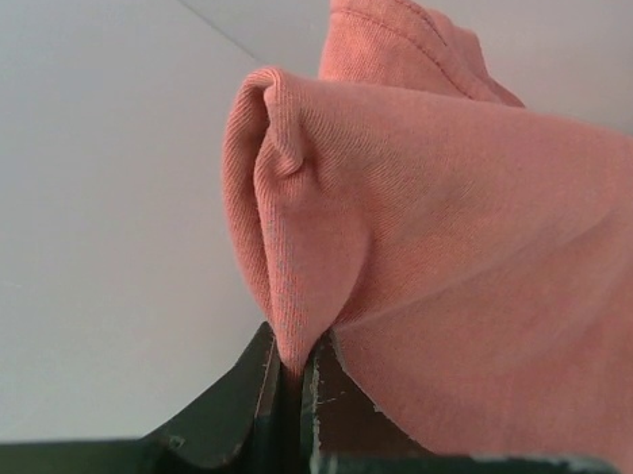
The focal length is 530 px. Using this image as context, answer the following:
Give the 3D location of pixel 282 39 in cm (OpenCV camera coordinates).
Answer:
(-2.4, -13.8, 37.0)

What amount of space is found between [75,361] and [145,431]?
8.7 centimetres

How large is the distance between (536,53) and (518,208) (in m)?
0.164

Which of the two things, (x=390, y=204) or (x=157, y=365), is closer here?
(x=390, y=204)

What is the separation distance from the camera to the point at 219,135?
42.5 cm

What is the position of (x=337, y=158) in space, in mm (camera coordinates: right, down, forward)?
(4, -16, 111)

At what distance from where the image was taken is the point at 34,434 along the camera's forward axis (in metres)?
0.390

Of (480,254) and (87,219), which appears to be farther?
(87,219)

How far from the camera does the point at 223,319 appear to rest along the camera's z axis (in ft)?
1.488

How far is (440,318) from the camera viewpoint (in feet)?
0.458

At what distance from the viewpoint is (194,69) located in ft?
1.323

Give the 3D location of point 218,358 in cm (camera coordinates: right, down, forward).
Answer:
(-8.5, 10.6, 45.7)

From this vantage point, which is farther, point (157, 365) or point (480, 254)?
point (157, 365)

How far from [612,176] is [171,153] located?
327 millimetres

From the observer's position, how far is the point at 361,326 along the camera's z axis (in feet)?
0.423

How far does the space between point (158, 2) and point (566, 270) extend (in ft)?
1.124

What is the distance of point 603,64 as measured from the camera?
248 millimetres

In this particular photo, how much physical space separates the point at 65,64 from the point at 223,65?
0.369ft

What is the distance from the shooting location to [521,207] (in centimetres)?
13.6

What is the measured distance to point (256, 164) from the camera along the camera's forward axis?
0.110 m

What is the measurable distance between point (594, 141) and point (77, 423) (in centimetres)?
40.5

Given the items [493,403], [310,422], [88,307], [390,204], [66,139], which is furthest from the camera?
[88,307]

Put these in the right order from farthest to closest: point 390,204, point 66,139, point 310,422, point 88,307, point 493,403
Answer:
point 88,307 > point 66,139 > point 493,403 > point 390,204 > point 310,422
